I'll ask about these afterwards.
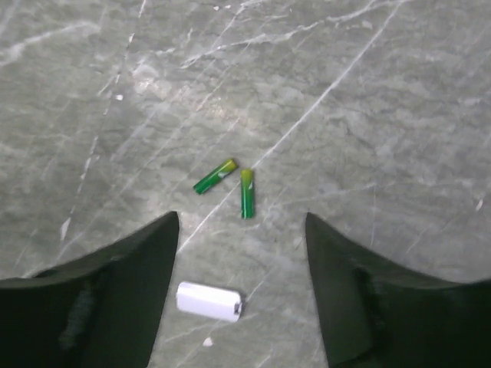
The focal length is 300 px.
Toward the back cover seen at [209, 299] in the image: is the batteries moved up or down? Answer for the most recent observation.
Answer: down
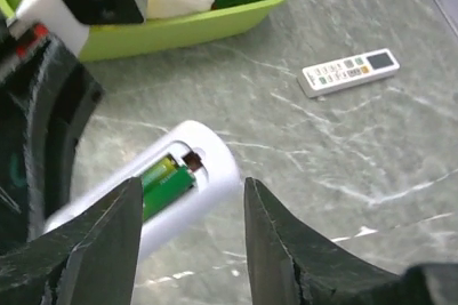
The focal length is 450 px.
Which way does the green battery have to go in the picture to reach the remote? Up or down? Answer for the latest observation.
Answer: up
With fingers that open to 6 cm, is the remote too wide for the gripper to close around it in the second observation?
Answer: no
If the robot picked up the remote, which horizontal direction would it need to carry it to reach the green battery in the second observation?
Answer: left
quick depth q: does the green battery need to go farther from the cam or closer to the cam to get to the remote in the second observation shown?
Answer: farther
